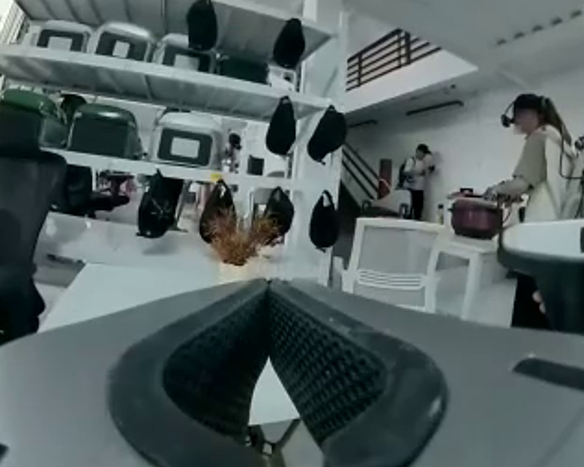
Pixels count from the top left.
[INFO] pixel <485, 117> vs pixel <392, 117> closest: Pixel <485, 117>
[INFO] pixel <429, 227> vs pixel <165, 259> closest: Pixel <165, 259>
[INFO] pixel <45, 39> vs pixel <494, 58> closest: Pixel <45, 39>
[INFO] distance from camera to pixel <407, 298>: 1.48 m
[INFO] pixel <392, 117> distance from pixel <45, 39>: 5.82 m
